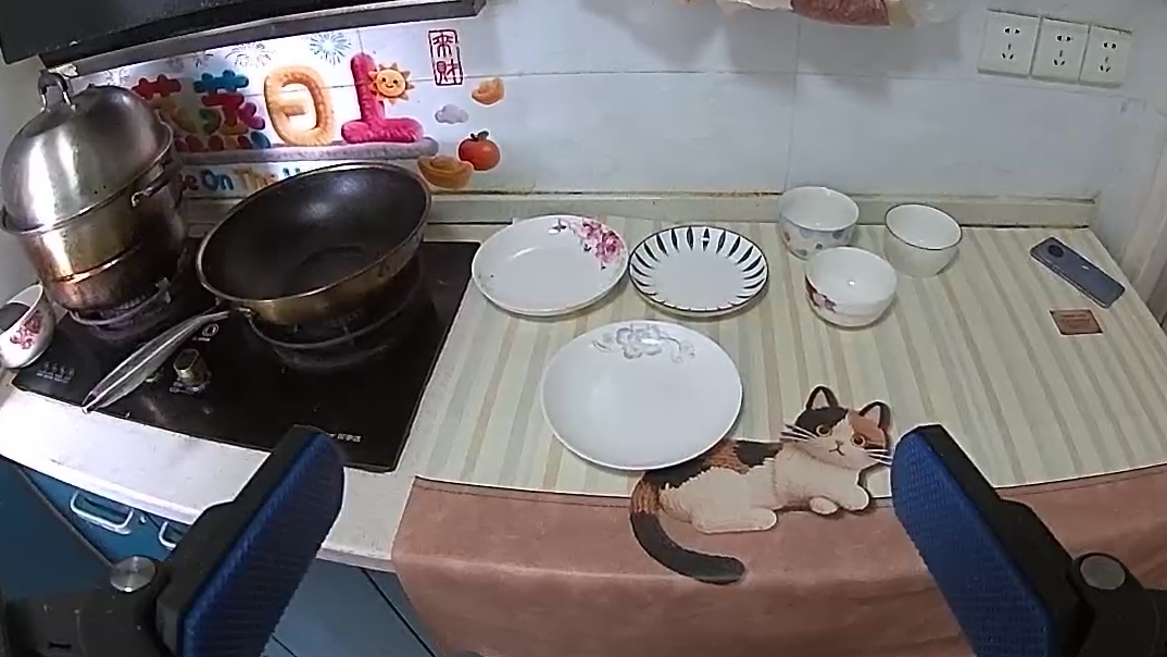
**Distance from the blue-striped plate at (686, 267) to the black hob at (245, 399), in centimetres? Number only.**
59.7

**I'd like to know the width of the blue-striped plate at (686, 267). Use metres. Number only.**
0.183

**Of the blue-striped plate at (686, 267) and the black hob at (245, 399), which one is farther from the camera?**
blue-striped plate

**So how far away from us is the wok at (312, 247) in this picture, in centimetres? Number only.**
82.8

